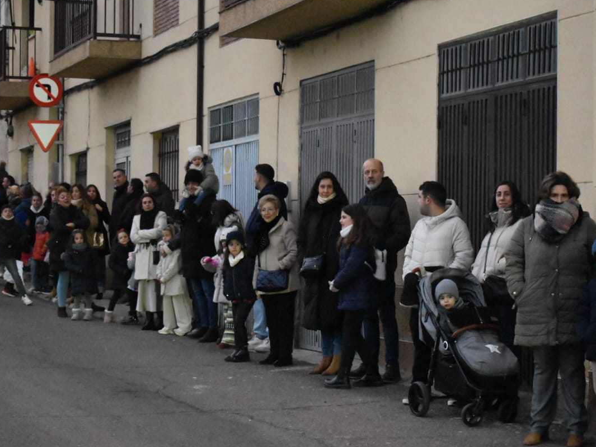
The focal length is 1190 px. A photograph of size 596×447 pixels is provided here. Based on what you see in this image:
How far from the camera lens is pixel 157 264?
15.0 m

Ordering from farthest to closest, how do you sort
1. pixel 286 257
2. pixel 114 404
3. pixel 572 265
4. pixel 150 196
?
pixel 150 196 > pixel 286 257 > pixel 114 404 > pixel 572 265

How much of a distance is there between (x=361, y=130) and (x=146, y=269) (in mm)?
3814

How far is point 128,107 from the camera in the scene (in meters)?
20.0

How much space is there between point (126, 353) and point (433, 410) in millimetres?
4514

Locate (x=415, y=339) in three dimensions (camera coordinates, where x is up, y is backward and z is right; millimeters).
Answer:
(-973, -9869, 982)

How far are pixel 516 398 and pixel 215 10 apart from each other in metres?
9.02

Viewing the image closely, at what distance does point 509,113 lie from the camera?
10249mm

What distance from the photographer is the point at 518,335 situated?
8203mm

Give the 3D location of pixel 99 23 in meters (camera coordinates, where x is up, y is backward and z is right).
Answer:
(3.41, -20.45, -3.39)

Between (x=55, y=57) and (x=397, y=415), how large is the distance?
46.7 ft

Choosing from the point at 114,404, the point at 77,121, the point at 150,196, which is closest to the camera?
the point at 114,404

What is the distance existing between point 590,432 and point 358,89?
5452 mm

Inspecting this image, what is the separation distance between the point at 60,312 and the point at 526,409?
29.2 feet

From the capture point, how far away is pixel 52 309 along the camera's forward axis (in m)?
17.9

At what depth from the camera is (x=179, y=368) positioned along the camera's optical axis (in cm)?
1181

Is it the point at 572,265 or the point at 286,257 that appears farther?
the point at 286,257

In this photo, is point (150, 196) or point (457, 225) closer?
point (457, 225)

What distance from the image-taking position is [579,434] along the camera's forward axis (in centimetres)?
804

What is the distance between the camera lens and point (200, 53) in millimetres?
16811

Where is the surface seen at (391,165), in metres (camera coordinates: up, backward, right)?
(0.59, -12.08, 0.95)

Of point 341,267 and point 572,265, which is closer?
point 572,265

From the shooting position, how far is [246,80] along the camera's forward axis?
15.4 meters
